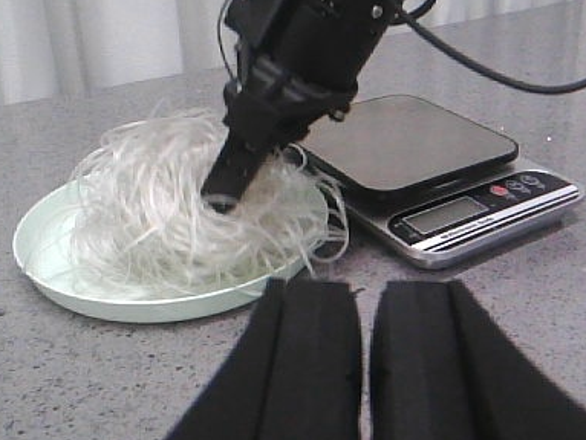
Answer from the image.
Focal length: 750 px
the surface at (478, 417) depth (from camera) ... 0.082 metres
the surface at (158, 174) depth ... 0.410 metres
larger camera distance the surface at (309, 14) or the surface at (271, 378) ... The surface at (309, 14)
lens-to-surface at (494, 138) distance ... 0.531 metres
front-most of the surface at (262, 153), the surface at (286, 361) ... The surface at (286, 361)
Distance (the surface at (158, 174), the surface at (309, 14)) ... 0.124 metres
